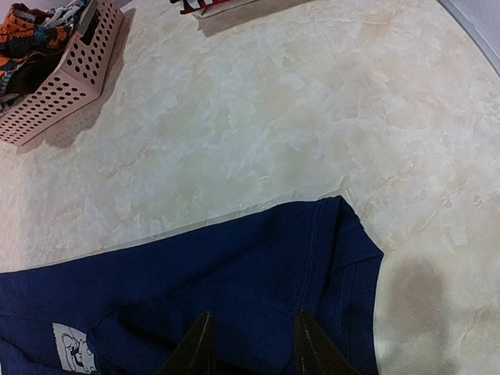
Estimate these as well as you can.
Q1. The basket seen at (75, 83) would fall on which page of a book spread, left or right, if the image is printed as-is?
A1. left

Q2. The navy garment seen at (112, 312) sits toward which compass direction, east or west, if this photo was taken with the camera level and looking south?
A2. east

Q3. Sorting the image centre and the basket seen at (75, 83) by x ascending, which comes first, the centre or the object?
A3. the object

